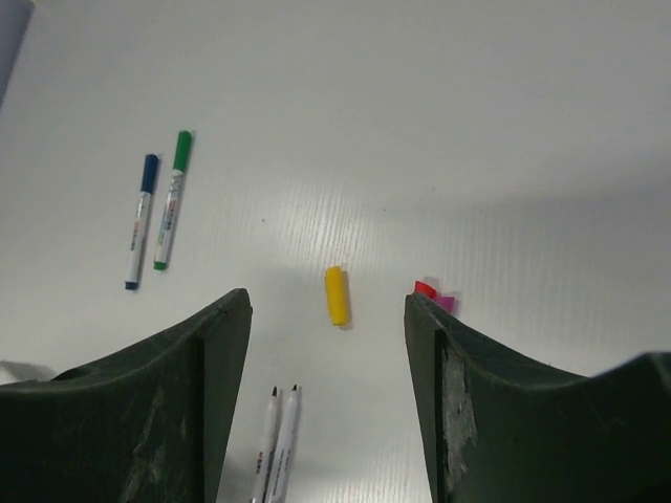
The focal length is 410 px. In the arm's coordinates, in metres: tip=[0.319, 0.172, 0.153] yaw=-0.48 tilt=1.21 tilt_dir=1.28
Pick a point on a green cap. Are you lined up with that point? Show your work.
Green cap: at (185, 138)
Where the gripper would land, going straight down: (434, 328)
Gap right in the image ≈ -0.234 m
Gap up in the image ≈ 0.195 m
Image right, in the arm's axes = (cos(yaw), sin(yaw)) = (cos(-0.48), sin(-0.48)) = (0.887, -0.462)
Image up, in the arm's axes = (-sin(yaw), cos(yaw)) = (0.462, 0.887)
Move = gap right * image right + gap up * image up = -0.234 * (0.887, -0.462) + 0.195 * (0.462, 0.887) = (-0.117, 0.281) m
New position = tip + move = (0.319, 0.172) + (-0.117, 0.281) = (0.202, 0.453) m
Distance to move = sqrt((-0.117)^2 + 0.281^2) = 0.304 m
Lined up (within 0.02 m)? 0.304 >= 0.02, so no
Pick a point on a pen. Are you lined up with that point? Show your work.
Pen: at (150, 172)
Where the gripper would land, going straight down: (434, 328)
Gap right in the image ≈ -0.281 m
Gap up in the image ≈ 0.169 m
Image right, in the arm's axes = (cos(yaw), sin(yaw)) = (cos(-0.48), sin(-0.48)) = (0.887, -0.462)
Image up, in the arm's axes = (-sin(yaw), cos(yaw)) = (0.462, 0.887)
Move = gap right * image right + gap up * image up = -0.281 * (0.887, -0.462) + 0.169 * (0.462, 0.887) = (-0.171, 0.280) m
New position = tip + move = (0.319, 0.172) + (-0.171, 0.280) = (0.148, 0.452) m
Distance to move = sqrt((-0.171)^2 + 0.280^2) = 0.328 m
Lined up (within 0.02 m)? 0.328 >= 0.02, so no
